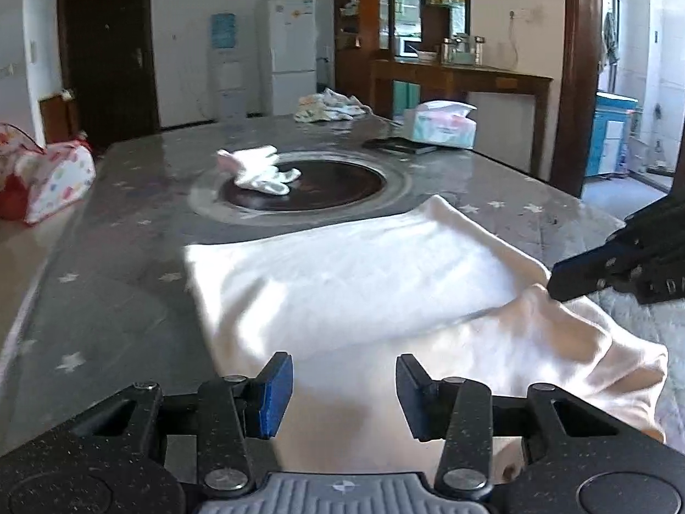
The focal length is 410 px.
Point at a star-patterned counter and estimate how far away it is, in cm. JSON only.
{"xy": [123, 262], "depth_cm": 37.6}
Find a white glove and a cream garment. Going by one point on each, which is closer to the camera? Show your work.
White glove: at (261, 171), depth ≈ 57.5 cm
Cream garment: at (376, 284), depth ≈ 32.9 cm
Depths: 32.9 < 57.5
Answer: cream garment
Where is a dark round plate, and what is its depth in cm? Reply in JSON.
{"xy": [338, 188], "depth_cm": 55.4}
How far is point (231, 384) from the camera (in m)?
0.10
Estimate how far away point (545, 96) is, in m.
2.02
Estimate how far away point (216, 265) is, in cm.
34.3
